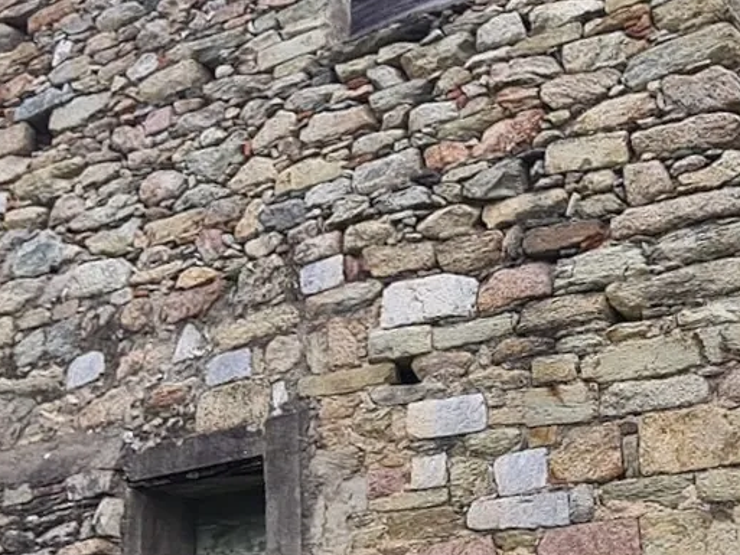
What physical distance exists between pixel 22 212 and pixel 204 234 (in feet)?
3.65

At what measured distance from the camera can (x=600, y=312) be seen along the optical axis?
4090 mm

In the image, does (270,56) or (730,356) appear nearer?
(730,356)

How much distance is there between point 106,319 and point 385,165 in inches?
55.8

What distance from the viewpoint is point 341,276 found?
15.2 feet

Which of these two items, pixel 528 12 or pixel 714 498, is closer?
pixel 714 498

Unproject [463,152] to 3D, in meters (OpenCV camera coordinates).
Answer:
(0.33, -0.44, 4.54)

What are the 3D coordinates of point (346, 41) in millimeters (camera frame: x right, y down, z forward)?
(-95, -939, 5098)

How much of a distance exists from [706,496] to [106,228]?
286cm

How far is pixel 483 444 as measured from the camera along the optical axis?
13.6 ft

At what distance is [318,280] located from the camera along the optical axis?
470 centimetres

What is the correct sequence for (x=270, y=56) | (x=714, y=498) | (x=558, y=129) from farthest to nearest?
(x=270, y=56), (x=558, y=129), (x=714, y=498)

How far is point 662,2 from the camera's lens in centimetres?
435

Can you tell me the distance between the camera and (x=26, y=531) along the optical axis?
5.05 m

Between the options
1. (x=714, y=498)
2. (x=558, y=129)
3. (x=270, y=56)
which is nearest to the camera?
(x=714, y=498)

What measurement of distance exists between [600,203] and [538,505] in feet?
3.29

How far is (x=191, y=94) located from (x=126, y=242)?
0.69 meters

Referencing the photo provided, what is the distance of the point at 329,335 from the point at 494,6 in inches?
52.5

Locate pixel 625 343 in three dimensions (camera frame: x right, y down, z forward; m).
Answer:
(0.79, 0.21, 4.01)

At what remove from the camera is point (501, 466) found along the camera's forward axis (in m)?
4.08

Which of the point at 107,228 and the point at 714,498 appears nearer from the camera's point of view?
the point at 714,498

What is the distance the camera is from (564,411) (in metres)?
4.04

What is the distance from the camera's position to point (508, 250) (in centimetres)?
432
